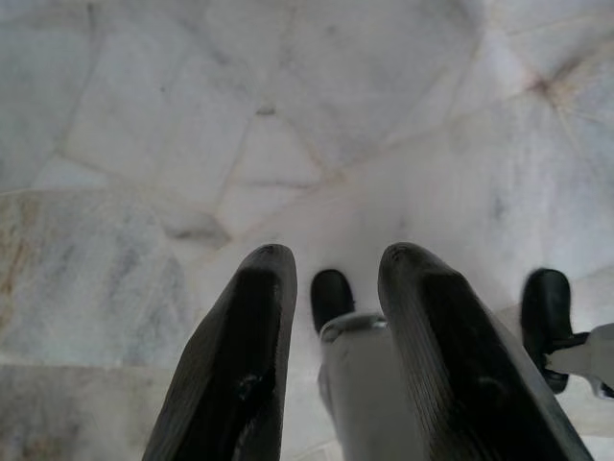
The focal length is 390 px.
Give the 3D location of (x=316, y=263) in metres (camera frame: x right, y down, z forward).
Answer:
(0.011, 0.058, 0.681)

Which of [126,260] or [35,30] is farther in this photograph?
[35,30]

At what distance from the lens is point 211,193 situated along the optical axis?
69.7 centimetres

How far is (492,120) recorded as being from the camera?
66.5 centimetres

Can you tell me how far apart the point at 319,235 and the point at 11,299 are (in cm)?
58.8

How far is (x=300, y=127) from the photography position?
0.686 metres

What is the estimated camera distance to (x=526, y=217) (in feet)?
2.166

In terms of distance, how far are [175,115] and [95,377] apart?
499 millimetres

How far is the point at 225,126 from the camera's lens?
696 millimetres

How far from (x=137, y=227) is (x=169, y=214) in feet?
0.209

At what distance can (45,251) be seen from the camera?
720mm

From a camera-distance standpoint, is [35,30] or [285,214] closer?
[285,214]

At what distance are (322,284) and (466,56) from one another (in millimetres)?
467

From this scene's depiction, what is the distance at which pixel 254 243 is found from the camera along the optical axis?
688 mm

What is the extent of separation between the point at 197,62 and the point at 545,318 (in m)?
0.712

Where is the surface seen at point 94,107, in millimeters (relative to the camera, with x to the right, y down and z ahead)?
(-406, -233, 731)

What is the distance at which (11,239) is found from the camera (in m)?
0.727

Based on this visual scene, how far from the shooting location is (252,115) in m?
0.693

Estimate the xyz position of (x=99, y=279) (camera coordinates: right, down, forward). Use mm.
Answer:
(-385, 89, 709)

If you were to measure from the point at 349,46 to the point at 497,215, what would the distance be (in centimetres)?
39.0
